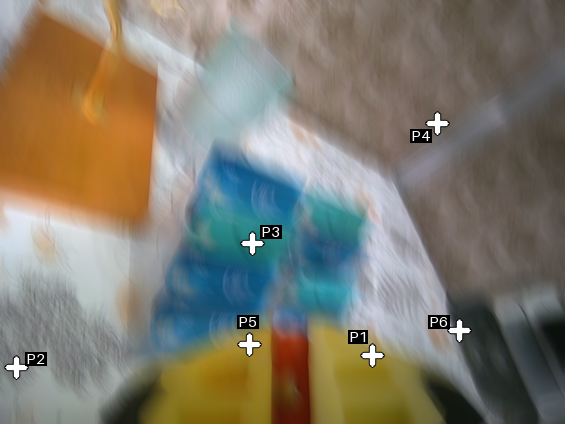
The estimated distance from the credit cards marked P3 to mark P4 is 649 millimeters.
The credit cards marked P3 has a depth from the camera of 259 millimeters.
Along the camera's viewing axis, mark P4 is 753 millimeters out.
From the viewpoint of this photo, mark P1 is 71 millimeters away.
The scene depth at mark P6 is 145 millimeters.
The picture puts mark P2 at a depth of 187 millimeters.
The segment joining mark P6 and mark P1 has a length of 95 millimeters.
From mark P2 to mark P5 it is 185 millimeters.
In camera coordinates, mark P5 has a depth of 79 millimeters.
